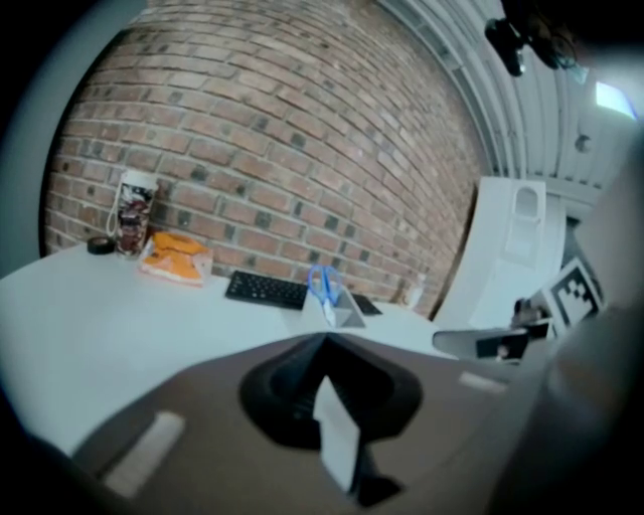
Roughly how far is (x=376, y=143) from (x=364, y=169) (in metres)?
0.116

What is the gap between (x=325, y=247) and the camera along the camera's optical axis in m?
0.464

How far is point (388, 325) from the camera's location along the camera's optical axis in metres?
0.431

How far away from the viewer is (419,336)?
40.4 cm

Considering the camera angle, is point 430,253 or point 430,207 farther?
point 430,253

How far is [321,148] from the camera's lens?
1.207 ft

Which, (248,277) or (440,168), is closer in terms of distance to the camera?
(248,277)

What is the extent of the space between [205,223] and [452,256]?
4.607 ft

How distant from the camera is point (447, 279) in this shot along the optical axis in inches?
39.43

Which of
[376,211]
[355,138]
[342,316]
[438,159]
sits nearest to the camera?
[342,316]

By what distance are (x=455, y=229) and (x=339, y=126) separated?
1.019 m

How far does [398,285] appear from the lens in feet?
2.280

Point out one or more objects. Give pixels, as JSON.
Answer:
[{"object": "scissors", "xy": [322, 285]}]

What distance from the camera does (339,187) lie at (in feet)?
1.397

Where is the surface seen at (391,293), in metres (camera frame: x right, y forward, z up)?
(0.335, 0.688, -0.172)

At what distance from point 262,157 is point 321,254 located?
1.034 feet

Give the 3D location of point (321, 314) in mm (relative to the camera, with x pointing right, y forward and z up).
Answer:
(-2, 232, -90)

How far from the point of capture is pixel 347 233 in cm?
48.4
